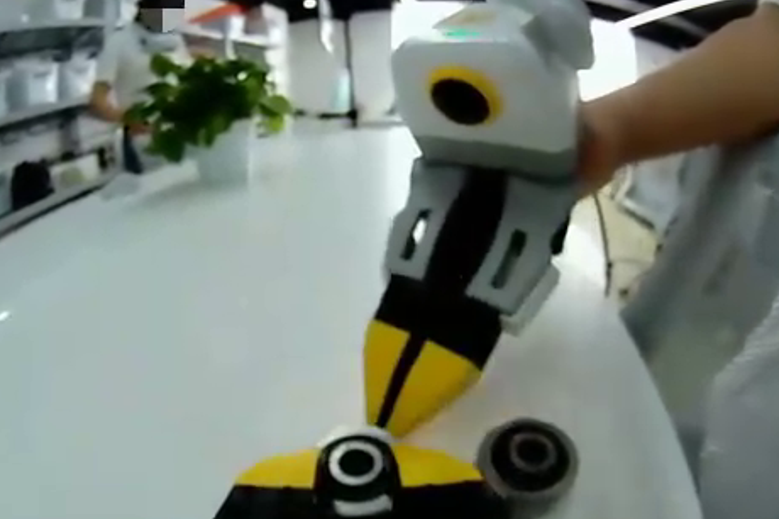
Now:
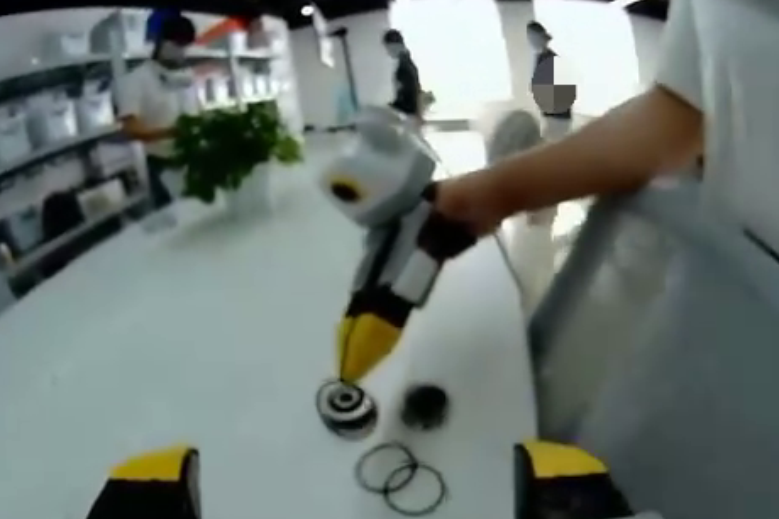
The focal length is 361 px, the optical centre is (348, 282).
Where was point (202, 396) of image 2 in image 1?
[97, 414]
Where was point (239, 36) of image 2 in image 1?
[237, 20]
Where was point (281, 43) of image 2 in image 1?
[280, 33]
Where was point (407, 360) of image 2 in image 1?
hidden
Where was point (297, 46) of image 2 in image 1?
[295, 39]
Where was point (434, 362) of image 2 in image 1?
[508, 381]
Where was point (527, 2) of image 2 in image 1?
hidden
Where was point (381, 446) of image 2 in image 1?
out of view
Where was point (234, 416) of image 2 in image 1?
[139, 463]
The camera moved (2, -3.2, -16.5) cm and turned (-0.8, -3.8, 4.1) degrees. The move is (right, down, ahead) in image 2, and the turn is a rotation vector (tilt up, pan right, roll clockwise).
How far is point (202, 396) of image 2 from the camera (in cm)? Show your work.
Same point in image 1: (97, 414)
Lens distortion: too large to triangulate
Depth by eye: about 34.0 cm
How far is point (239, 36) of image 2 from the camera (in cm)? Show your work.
Same point in image 1: (237, 20)
Lens distortion: too large to triangulate
Depth by eye: about 298.0 cm
